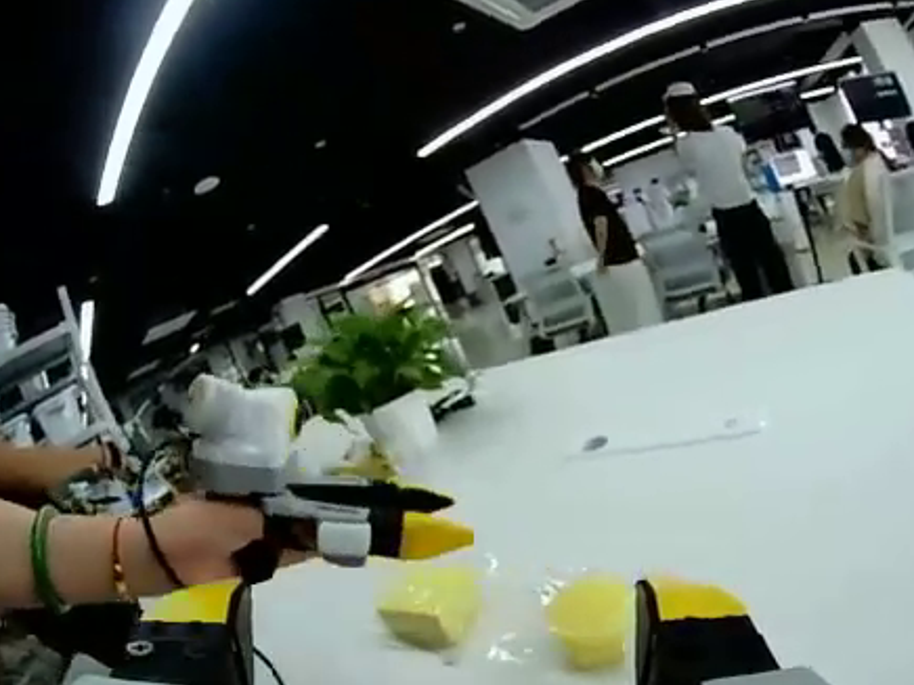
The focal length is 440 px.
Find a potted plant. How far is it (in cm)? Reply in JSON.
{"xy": [378, 359], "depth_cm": 87.9}
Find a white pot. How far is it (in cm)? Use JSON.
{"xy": [401, 426], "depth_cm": 91.2}
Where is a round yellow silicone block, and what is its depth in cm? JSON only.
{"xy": [592, 610], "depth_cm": 29.1}
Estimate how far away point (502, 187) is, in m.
5.111
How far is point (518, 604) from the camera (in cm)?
38.7
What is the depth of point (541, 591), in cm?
39.1
